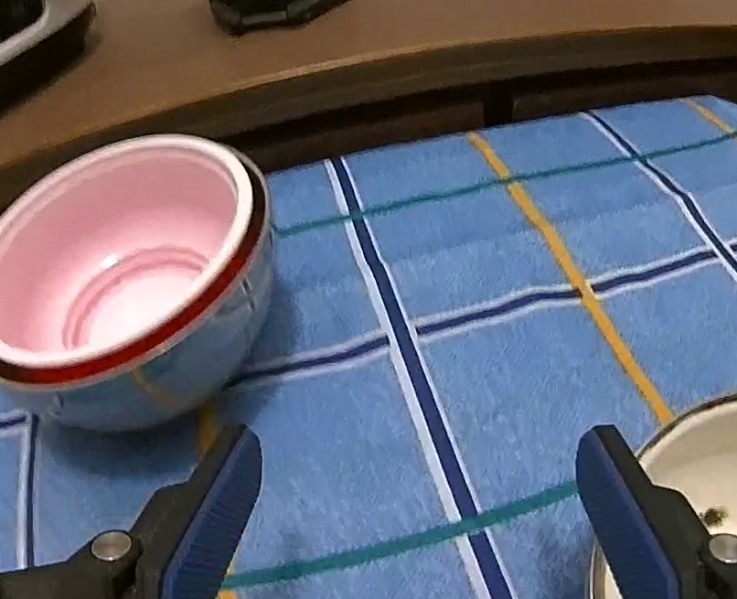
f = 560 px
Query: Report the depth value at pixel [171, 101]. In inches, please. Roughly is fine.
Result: 11 inches
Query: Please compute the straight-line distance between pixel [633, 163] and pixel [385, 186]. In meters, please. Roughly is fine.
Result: 0.13 meters
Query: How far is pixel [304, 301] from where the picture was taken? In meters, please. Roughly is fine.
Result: 0.23 meters
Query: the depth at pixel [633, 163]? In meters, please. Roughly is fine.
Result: 0.27 meters
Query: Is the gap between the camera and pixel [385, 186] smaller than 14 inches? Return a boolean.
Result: true
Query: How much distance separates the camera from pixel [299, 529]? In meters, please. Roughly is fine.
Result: 0.17 meters
